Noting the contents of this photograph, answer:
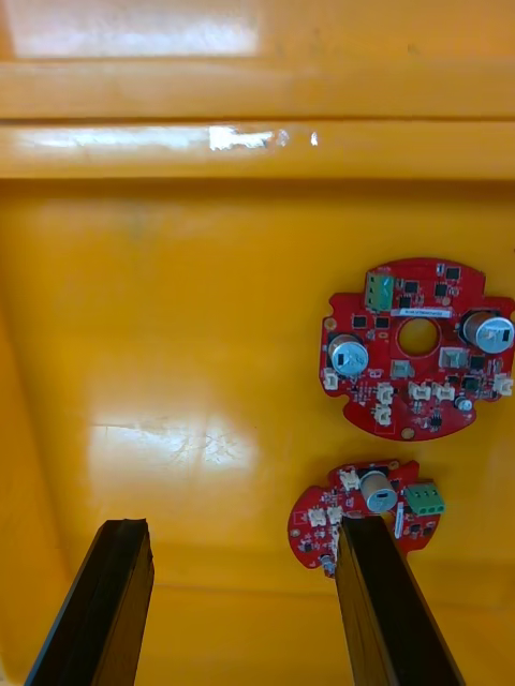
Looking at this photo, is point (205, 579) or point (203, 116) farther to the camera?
point (205, 579)

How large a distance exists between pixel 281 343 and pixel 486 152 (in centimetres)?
12.3

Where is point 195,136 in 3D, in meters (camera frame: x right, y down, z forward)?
(-0.015, -0.057, 0.122)

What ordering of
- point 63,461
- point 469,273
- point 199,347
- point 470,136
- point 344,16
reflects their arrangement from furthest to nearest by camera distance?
1. point 63,461
2. point 199,347
3. point 469,273
4. point 344,16
5. point 470,136

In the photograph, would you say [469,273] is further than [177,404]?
No

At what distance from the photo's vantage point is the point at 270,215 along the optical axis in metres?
0.191

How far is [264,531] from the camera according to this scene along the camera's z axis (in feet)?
0.868

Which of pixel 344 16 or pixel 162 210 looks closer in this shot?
pixel 344 16

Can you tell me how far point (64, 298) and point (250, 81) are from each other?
0.481ft

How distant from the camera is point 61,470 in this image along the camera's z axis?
0.855 ft

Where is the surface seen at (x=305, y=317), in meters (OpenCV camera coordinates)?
(0.028, -0.007, 0.208)

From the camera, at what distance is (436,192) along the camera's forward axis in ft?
0.596

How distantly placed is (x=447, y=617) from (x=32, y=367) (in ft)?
1.014

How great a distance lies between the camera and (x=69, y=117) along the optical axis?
4.83 inches

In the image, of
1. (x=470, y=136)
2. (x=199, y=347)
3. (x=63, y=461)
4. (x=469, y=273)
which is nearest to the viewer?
(x=470, y=136)

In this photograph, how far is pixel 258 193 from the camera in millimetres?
187

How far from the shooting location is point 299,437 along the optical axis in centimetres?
23.5

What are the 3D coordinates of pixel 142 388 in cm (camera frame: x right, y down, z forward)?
(-5.8, 3.1, 23.2)

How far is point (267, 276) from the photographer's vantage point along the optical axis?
0.201 m

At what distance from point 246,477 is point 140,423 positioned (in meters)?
0.070

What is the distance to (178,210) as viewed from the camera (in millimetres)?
193

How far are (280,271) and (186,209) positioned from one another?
0.171 ft

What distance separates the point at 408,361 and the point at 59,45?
20.6 centimetres
